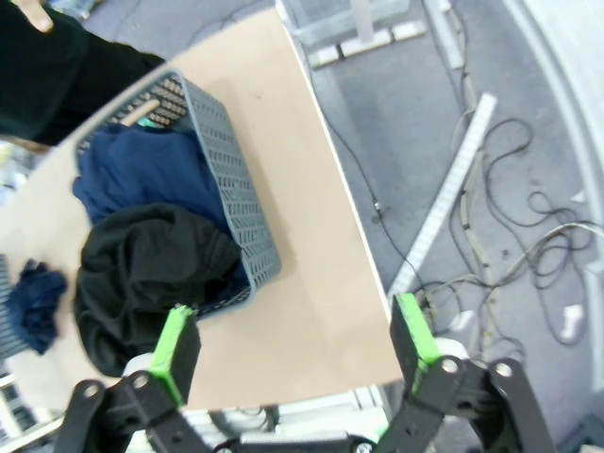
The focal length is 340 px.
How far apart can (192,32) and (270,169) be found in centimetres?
144.4

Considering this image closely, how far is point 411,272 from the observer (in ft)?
4.301

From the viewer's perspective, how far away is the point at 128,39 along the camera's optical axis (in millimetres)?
1571

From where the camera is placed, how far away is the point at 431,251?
1286 millimetres

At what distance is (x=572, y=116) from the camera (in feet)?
3.408

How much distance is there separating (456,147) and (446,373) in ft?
4.330

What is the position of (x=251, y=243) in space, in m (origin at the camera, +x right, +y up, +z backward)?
(-0.059, -0.010, -0.400)

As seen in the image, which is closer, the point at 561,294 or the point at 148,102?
the point at 148,102

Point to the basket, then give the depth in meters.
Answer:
(237, 209), 0.394 meters

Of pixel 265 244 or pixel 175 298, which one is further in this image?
pixel 265 244

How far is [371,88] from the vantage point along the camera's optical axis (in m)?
1.277

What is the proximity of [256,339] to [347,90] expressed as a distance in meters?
1.114

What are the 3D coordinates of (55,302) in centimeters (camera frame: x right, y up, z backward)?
(-54.9, -15.2, -61.8)

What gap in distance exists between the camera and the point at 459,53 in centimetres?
116.6

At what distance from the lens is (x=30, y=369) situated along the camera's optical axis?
720 mm

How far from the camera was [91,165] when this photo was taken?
36.1 cm

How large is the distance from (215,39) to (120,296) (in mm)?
415

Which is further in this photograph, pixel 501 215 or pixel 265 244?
pixel 501 215

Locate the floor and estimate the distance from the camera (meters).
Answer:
[517,190], 1.166 meters
